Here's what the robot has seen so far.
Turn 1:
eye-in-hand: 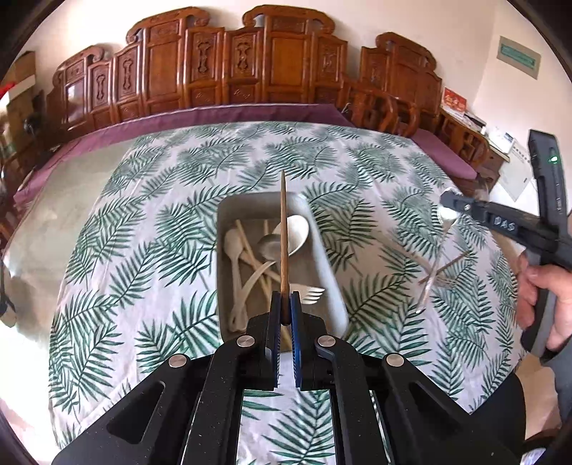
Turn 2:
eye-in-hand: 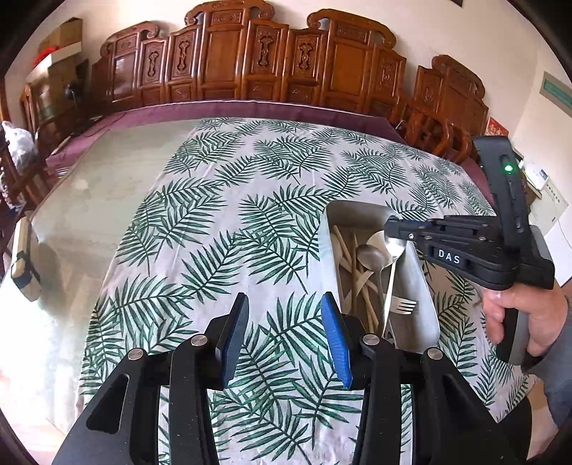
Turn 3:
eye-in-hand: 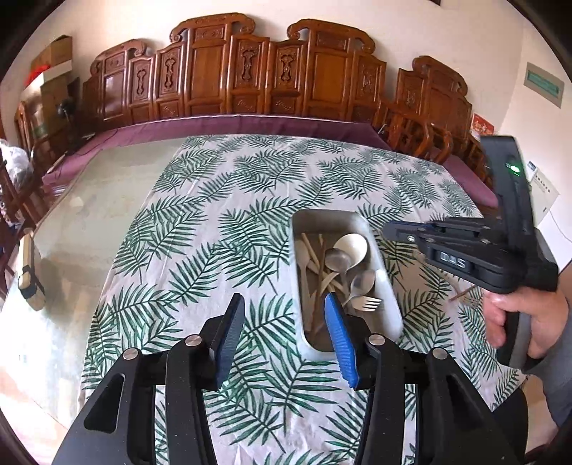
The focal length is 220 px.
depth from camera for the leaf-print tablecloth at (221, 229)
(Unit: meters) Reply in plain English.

That's 0.357 meters.

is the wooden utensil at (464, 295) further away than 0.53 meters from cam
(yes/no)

no

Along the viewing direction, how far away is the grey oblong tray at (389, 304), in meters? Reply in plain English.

0.248 meters.

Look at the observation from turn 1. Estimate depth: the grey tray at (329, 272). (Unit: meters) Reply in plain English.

Somewhere near 0.232 meters.

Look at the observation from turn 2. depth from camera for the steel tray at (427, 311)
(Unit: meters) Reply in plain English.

About 0.213 meters from the camera.

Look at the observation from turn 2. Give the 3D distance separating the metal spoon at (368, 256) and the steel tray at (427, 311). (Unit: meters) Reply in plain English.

approx 0.112 meters

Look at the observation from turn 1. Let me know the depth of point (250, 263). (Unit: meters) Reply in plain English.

Approximately 0.275 meters.

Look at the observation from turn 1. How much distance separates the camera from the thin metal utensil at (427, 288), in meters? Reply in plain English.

0.289 meters or so.

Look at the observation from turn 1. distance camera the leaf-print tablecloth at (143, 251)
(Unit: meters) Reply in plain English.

That's 0.280 meters.

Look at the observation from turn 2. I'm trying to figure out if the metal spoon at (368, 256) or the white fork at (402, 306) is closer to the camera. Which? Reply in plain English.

Should be the white fork.

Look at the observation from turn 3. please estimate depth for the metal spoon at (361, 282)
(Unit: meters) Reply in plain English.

I'd say 0.296 meters.

